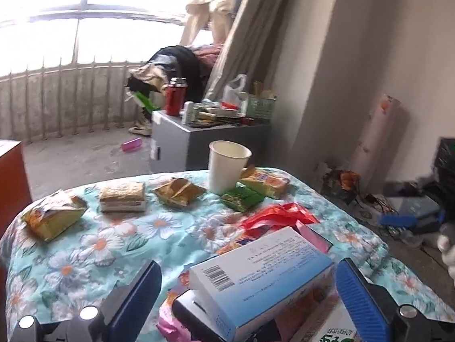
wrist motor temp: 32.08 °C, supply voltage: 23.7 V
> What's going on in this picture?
A gripper is around a light-blue and white box above a cluttered table with a floral cloth, snack packets and a cup, in a room with a bright window.
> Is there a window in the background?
Yes, a bright one.
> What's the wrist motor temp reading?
The wrist motor temperature is 32.08 °C.
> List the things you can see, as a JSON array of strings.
["light-blue and white box", "paper cup", "snack packets", "red plastic wrapper", "green packet", "floral tablecloth", "grey cabinet", "pile of clothes", "curtain", "window", "gripper fingers"]
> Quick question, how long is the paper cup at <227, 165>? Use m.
about 0.090 meters
